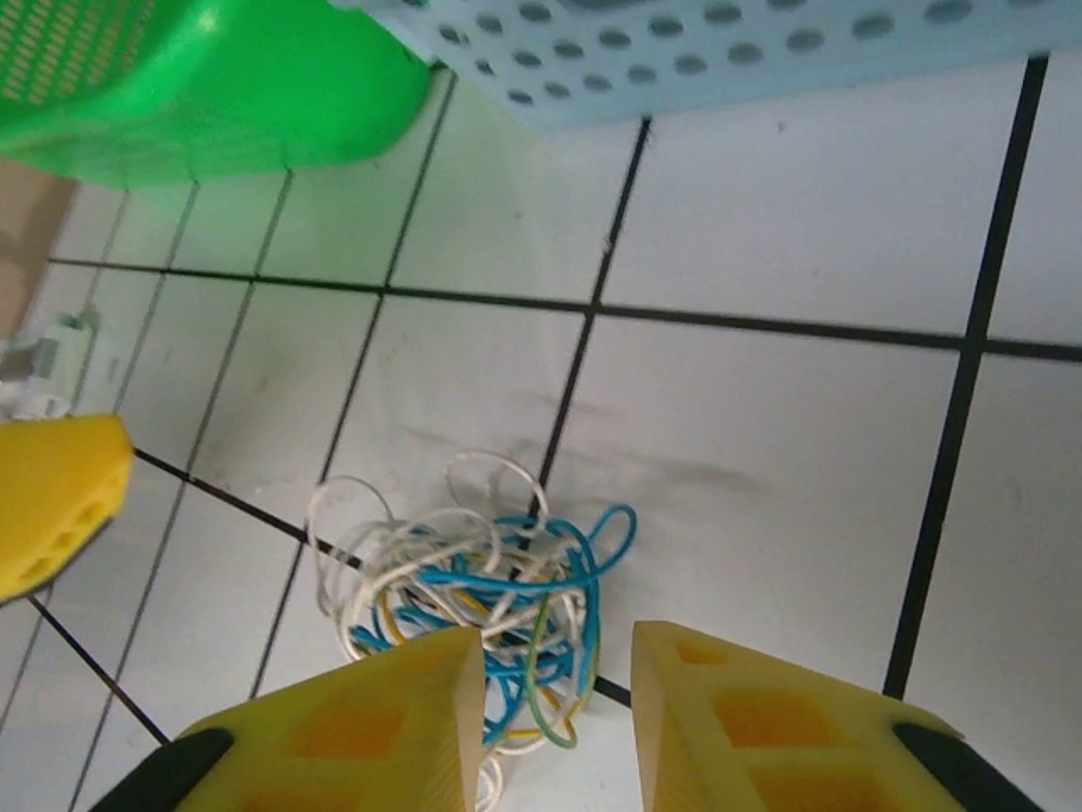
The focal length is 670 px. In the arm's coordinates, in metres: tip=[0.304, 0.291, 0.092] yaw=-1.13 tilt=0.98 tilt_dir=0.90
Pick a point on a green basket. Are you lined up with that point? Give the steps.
Green basket: pixel (125, 93)
Spot straight below the gripper: (744, 663)
Gap right in the image ~ -0.136 m
Gap up in the image ~ 0.167 m
Image right, in the arm's axes = (cos(yaw), sin(yaw)) = (cos(-1.13), sin(-1.13)) = (0.427, -0.904)
Image up, in the arm's axes = (-sin(yaw), cos(yaw)) = (0.904, 0.427)
Move = gap right * image right + gap up * image up = -0.136 * (0.427, -0.904) + 0.167 * (0.904, 0.427) = (0.093, 0.194) m
New position = tip + move = (0.304, 0.291) + (0.093, 0.194) = (0.397, 0.485) m
Length of the move = sqrt(0.093**2 + 0.194**2) = 0.215 m
Lined up (within 0.02 m)? 0.215 >= 0.02, so no
